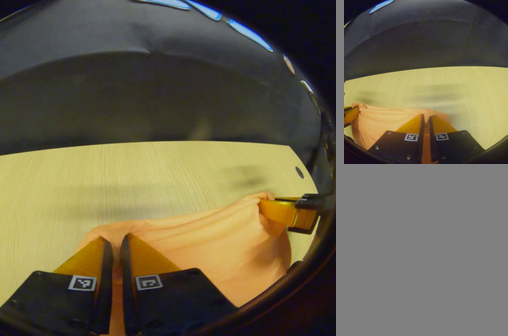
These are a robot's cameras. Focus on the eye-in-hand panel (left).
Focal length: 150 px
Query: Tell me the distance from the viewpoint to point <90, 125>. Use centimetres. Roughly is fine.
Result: It's 28 centimetres away.
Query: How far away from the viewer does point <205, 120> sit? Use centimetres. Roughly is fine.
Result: 36 centimetres or so.
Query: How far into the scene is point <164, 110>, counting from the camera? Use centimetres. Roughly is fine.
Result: Point <164, 110> sits about 31 centimetres away.
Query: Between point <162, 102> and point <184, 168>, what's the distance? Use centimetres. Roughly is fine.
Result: It comes to 16 centimetres.
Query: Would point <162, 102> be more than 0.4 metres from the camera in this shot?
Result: no
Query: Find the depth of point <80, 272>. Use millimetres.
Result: It's 63 millimetres away.
